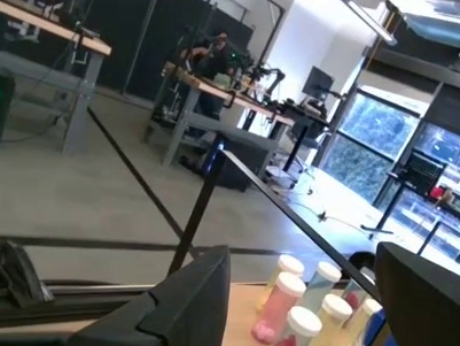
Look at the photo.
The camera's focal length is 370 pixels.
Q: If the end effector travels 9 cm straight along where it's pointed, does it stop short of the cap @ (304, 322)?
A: Yep.
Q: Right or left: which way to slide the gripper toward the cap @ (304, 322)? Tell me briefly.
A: right
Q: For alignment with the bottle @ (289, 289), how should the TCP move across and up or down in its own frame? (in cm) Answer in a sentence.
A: Move 0.7 cm to the right and 12.5 cm down.
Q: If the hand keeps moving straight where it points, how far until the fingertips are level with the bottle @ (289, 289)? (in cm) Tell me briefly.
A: Approx. 17.1 cm.
